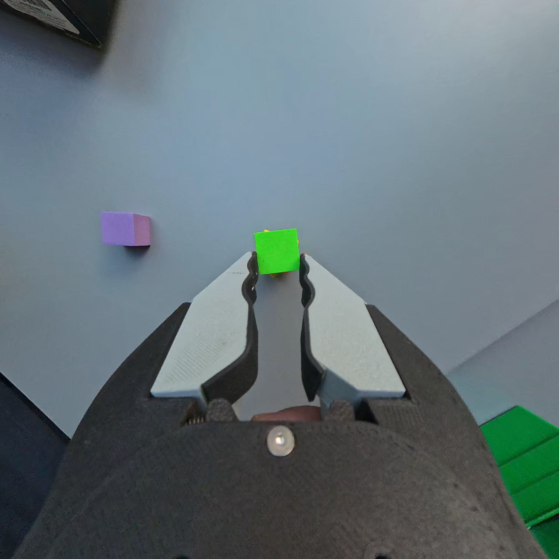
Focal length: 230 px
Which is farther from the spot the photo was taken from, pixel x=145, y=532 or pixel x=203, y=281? Pixel x=203, y=281
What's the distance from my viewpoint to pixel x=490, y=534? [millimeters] 39 mm
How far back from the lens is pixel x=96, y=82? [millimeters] 190 mm
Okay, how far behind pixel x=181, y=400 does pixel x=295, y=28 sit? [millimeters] 125 mm
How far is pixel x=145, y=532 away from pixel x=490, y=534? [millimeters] 57 mm
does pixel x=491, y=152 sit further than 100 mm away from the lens Yes
